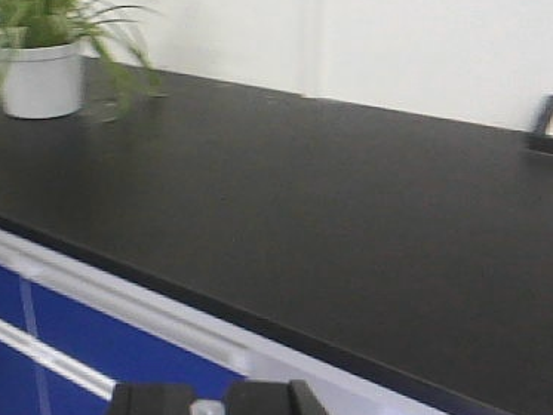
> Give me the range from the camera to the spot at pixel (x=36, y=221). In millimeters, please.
The camera is 917 mm from the spot at pixel (x=36, y=221).
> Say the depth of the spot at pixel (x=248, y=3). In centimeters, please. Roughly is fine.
Depth: 148 cm.
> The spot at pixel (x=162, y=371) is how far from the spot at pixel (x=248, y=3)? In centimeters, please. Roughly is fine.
Looks like 85 cm.
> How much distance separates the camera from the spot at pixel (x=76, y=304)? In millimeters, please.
I'd estimate 951 mm.
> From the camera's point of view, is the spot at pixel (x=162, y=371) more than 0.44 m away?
Yep
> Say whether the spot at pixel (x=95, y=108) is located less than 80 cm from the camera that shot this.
Nope
